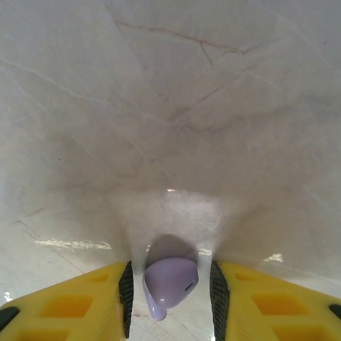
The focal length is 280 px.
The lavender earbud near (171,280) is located 6 mm from the end effector's fingertips.
